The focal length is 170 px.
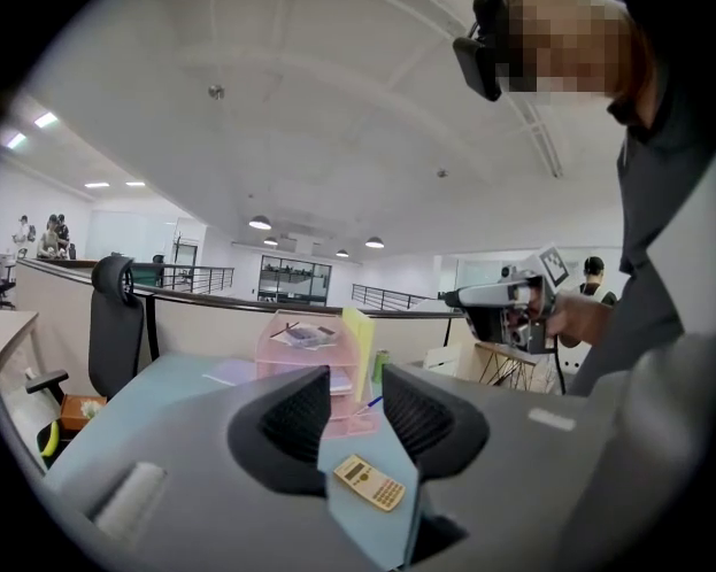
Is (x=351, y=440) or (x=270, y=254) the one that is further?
(x=270, y=254)

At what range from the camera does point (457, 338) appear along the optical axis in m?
1.293

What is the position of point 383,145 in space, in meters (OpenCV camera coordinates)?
(0.420, -2.339, 2.372)

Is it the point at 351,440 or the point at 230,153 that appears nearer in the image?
the point at 351,440

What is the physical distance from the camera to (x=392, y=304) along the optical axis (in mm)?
5673

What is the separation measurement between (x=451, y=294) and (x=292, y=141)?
347.1cm

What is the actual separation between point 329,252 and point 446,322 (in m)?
6.301

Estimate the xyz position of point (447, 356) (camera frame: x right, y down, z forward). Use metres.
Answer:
(0.580, 0.462, 1.007)

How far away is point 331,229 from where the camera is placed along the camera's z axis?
5968mm

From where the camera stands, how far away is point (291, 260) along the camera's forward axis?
22.033 ft

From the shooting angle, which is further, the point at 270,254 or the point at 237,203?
the point at 270,254

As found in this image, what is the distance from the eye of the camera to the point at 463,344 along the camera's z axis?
134.3 centimetres

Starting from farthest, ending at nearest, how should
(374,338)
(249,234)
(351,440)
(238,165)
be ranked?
1. (249,234)
2. (238,165)
3. (374,338)
4. (351,440)

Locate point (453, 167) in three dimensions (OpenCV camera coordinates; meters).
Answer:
(1.755, -2.182, 2.552)

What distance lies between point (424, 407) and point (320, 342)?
0.421 m

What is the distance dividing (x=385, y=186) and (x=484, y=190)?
212.4 cm

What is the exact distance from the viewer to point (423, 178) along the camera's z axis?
3.054 meters

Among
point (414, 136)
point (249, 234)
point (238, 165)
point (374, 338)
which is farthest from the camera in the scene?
point (249, 234)

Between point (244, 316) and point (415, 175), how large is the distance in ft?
12.106

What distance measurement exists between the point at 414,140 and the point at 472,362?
315.7 cm

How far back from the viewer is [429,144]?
217.5cm

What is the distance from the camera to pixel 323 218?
5234 mm

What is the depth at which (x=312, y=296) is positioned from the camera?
6.928 m
